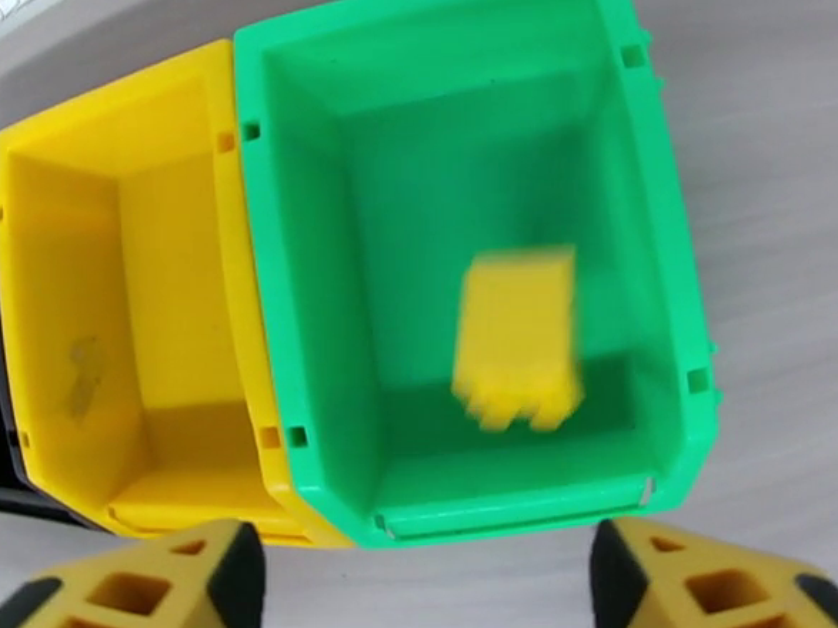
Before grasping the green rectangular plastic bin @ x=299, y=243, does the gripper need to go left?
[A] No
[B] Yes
[B]
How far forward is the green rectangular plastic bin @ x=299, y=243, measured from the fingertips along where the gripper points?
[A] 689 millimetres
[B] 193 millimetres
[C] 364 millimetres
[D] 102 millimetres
[D]
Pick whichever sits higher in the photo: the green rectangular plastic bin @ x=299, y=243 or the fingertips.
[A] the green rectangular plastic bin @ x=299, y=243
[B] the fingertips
[A]
